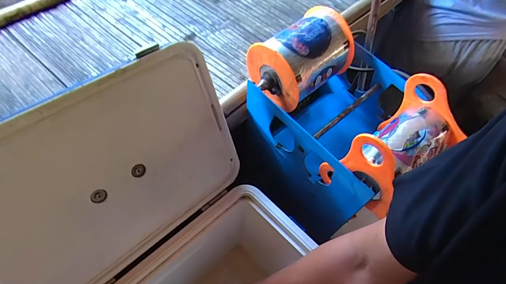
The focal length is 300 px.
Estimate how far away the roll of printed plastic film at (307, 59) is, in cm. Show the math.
Endpoints: (259, 88), (346, 22)
Actual size ≈ 17.9 cm
Apparent size = √((346 − 259)² + (88 − 22)²) = 109 px
Distance = focal length × actual size ÷ apparent size = 300 × 17.9 ÷ 109 = 49.3 cm
